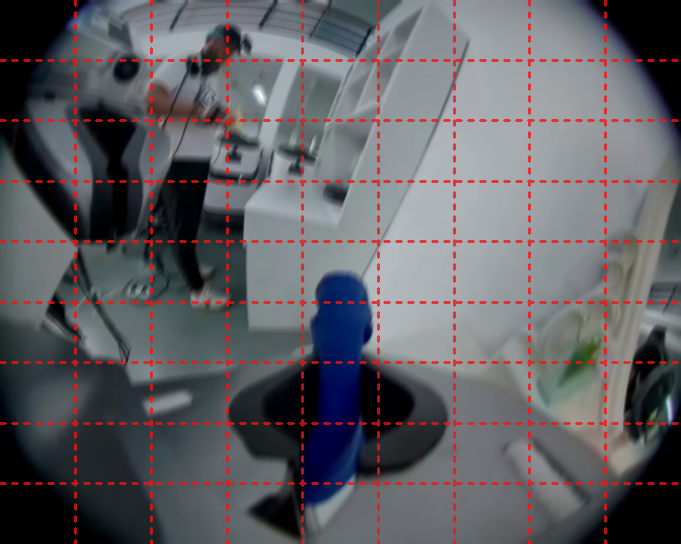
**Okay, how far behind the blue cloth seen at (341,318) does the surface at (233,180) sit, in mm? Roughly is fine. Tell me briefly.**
Something like 1256 mm.

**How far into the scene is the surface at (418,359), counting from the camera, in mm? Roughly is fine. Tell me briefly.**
237 mm.

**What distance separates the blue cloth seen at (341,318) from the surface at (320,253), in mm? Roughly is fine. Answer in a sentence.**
The distance is about 623 mm.

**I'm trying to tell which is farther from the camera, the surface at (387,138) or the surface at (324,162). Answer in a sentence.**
That's the surface at (324,162).

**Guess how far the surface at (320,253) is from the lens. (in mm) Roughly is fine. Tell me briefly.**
Around 701 mm.

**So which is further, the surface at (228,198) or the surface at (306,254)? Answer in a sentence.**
My answer is the surface at (228,198).

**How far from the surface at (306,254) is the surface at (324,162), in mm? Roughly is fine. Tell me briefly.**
Roughly 797 mm.

